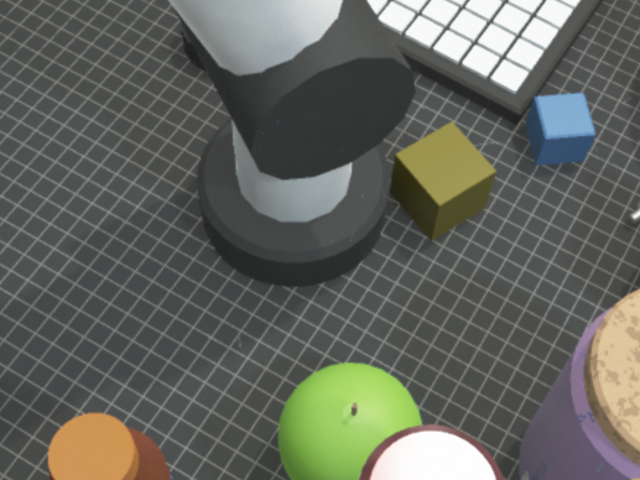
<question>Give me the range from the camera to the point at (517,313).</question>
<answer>Somewhere near 539 mm.</answer>
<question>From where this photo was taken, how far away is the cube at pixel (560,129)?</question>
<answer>Roughly 561 mm from the viewpoint.</answer>
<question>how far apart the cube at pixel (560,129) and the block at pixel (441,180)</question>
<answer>About 80 mm.</answer>
